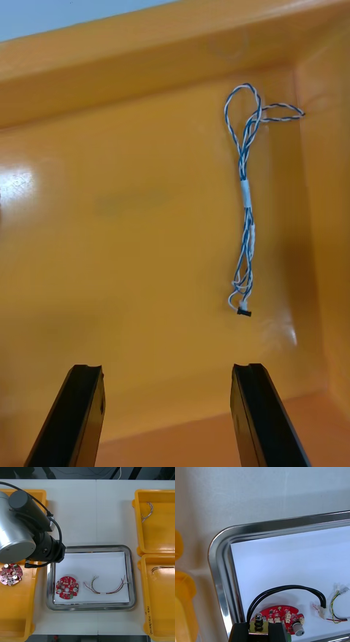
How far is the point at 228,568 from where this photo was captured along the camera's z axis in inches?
7.74

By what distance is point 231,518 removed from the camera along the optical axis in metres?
0.193

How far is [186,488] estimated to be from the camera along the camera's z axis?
0.576 ft

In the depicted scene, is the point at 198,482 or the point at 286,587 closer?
the point at 198,482

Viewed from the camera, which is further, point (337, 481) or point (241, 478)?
point (337, 481)

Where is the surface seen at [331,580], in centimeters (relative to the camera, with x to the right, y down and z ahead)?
(11.5, 4.3, 23.9)

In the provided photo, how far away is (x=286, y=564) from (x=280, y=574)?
17 millimetres

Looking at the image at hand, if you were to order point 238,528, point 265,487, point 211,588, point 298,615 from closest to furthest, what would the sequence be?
1. point 238,528
2. point 265,487
3. point 211,588
4. point 298,615

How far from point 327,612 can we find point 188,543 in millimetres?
257

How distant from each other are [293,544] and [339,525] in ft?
0.246

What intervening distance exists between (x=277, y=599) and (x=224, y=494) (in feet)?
0.567

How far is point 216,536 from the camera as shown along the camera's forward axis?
0.549 feet

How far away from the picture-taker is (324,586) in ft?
0.787

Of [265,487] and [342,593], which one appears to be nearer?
[265,487]

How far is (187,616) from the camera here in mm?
150

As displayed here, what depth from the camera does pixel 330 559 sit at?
229mm

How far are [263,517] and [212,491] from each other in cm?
7.3

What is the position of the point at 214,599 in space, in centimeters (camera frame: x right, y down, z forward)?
(-7.4, 7.0, 21.6)

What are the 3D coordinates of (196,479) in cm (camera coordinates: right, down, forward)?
(-8.1, -9.2, 17.5)

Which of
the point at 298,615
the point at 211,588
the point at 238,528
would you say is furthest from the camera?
the point at 298,615

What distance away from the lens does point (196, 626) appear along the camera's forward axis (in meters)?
0.172

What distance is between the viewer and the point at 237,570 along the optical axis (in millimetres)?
209

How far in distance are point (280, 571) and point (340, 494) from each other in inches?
5.54
